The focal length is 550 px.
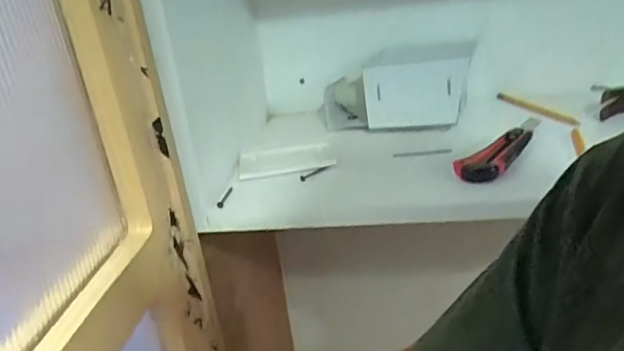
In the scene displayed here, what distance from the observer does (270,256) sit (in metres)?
0.96

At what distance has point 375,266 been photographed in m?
1.07

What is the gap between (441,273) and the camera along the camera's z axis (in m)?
1.13

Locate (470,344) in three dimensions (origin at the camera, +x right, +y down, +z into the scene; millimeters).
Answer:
(106, 113, 370)

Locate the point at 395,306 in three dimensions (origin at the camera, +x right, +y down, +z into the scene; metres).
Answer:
(0.170, 0.267, 1.131)

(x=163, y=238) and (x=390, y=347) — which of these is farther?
(x=390, y=347)

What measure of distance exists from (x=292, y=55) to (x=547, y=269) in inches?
20.89

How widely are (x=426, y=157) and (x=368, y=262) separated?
488 millimetres

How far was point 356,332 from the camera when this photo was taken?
112.6cm

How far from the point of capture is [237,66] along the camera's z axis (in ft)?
2.45

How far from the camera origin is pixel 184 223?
0.54 meters

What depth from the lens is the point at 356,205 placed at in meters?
0.54

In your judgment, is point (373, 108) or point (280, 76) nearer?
point (373, 108)

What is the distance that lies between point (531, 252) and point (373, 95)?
0.38 meters

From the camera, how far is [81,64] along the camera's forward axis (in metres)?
0.52

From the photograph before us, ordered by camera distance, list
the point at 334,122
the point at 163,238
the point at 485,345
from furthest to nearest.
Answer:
1. the point at 334,122
2. the point at 163,238
3. the point at 485,345

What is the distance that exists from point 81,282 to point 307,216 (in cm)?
22.0

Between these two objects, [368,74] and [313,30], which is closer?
[368,74]

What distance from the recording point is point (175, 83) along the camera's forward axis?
72.3cm

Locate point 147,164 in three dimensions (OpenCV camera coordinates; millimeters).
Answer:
(-141, -9, 475)

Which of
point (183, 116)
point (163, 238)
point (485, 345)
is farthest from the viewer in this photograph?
point (183, 116)

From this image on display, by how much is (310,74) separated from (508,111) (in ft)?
0.94
